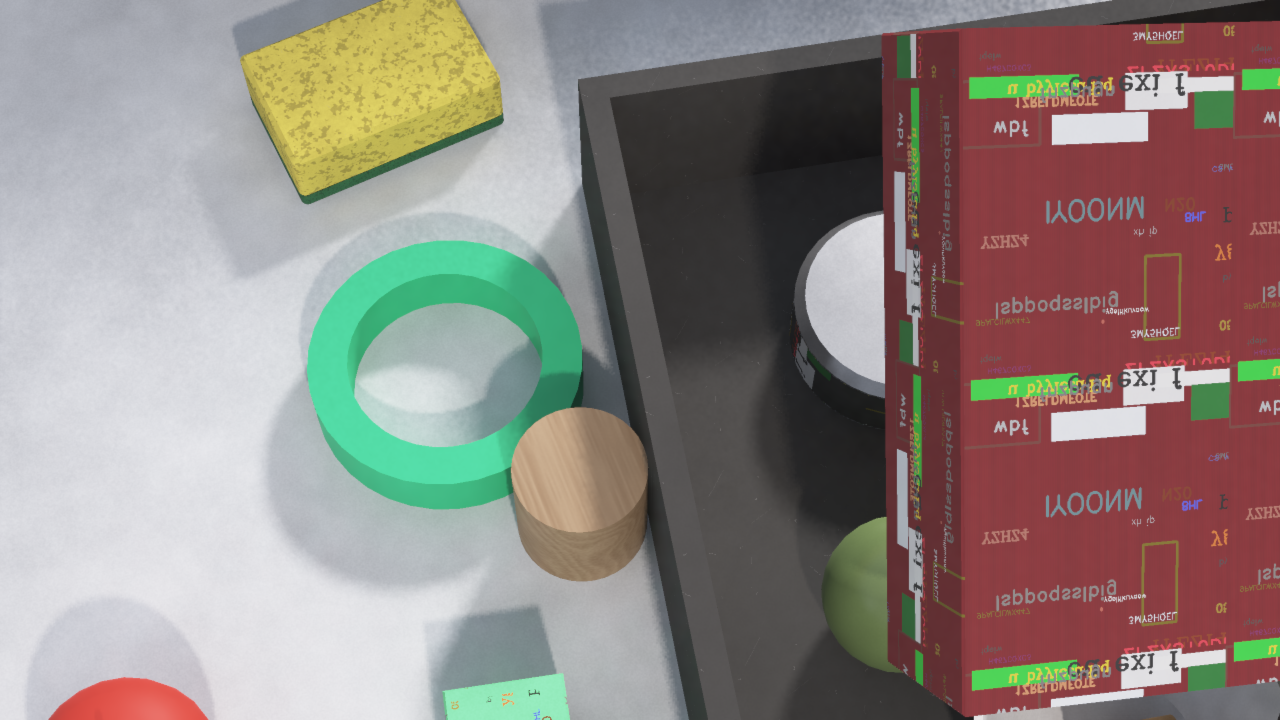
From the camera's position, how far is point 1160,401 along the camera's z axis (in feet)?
1.996

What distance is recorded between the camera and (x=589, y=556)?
762mm

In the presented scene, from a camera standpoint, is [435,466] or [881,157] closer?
[435,466]

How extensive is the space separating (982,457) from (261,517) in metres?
0.318

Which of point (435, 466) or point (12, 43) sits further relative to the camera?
point (12, 43)

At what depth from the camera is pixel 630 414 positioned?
80.4cm

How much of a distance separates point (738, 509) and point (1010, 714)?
0.424ft

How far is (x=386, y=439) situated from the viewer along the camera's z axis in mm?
785

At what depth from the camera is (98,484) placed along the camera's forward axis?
2.630 feet

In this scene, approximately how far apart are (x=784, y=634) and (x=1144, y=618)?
18.4 cm

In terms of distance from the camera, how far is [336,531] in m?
0.793

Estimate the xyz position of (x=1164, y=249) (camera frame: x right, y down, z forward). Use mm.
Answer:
(153, -32, 602)

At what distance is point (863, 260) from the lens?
80.5cm

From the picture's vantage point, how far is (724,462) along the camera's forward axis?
2.637 feet

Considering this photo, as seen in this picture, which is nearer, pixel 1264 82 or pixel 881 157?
pixel 1264 82

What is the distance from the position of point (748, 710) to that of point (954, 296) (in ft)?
0.746

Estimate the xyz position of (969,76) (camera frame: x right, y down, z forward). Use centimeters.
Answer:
(9.3, -8.0, 57.9)
